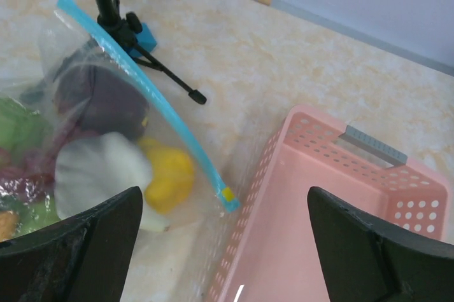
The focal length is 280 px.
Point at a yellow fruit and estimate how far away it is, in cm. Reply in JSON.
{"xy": [167, 192], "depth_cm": 27.3}
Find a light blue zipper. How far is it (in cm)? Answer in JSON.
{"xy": [152, 98], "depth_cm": 27.8}
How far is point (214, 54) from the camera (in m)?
0.37
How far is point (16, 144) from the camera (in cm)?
20.2
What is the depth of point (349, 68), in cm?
41.9
